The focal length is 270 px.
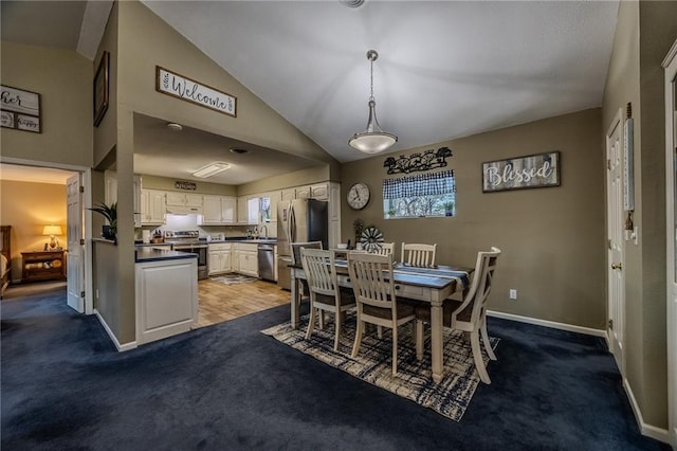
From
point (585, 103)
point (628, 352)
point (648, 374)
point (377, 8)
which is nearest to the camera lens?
point (648, 374)

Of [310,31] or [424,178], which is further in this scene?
[424,178]

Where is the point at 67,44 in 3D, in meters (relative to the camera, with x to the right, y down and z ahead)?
(-3.51, -2.33, 3.53)

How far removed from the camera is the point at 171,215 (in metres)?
6.46

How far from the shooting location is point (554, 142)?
125 inches

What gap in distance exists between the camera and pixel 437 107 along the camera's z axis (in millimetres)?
3443

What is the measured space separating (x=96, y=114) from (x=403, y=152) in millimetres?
4378

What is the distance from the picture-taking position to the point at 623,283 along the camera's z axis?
2.09 m

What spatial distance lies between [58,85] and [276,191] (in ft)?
11.8

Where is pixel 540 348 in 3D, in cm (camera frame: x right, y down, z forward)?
(199, 122, 269)

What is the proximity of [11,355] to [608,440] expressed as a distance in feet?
16.1

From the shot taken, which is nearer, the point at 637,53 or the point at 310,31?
the point at 637,53

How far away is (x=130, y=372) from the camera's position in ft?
7.71

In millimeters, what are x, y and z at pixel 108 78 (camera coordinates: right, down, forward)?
(-2551, -1625, 3023)

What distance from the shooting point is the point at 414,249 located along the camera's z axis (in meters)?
3.42

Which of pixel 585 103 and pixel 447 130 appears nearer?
pixel 585 103

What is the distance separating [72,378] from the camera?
2.26 metres

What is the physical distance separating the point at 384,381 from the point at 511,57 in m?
3.13

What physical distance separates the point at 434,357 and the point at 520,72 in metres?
2.84

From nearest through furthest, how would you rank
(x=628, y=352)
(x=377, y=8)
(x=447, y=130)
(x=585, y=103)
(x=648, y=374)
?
(x=648, y=374)
(x=628, y=352)
(x=377, y=8)
(x=585, y=103)
(x=447, y=130)

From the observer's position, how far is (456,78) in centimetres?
296

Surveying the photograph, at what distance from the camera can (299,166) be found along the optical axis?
5305 mm

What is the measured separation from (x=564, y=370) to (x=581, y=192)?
193 cm
